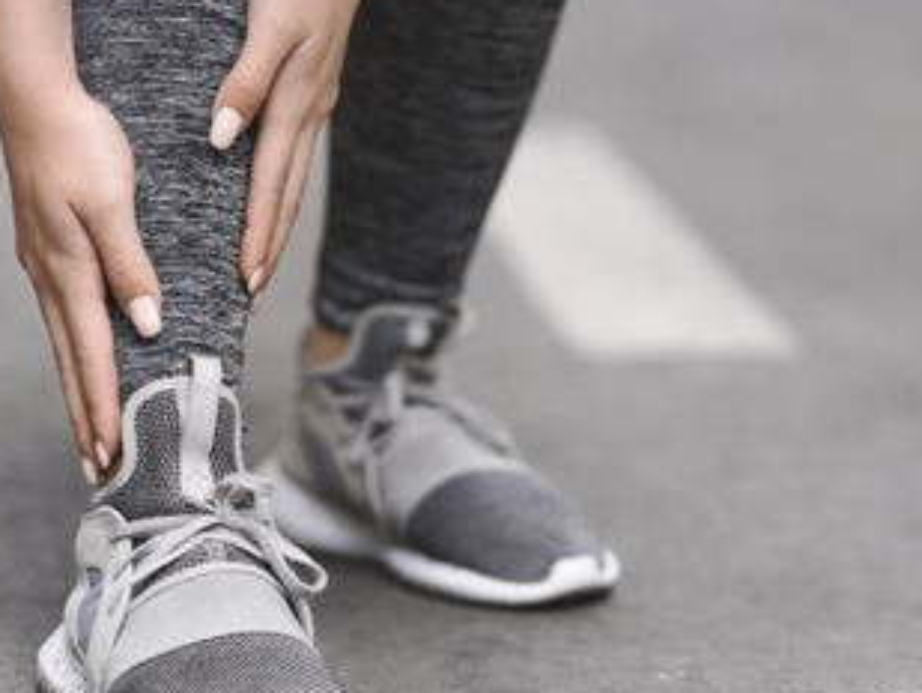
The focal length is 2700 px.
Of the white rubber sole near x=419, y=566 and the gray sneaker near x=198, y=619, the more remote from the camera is the white rubber sole.
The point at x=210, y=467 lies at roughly 1.150 metres from the camera.
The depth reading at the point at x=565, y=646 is 1.246 metres.
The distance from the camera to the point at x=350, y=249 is 1.346 metres.
